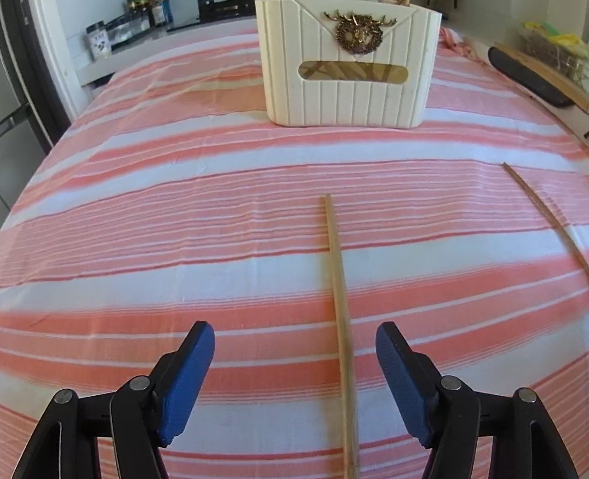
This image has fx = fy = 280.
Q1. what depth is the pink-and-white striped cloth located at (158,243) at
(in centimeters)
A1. About 17.6 centimeters.

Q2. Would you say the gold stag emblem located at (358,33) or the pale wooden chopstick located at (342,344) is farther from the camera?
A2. The gold stag emblem.

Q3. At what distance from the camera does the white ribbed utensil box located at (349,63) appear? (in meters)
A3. About 0.206 meters.

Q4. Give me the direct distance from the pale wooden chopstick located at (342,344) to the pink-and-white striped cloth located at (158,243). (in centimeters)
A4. About 13.3 centimeters.

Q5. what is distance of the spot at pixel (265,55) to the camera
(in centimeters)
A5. About 20.9 centimeters.

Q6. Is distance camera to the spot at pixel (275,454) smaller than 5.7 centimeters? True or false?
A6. False.

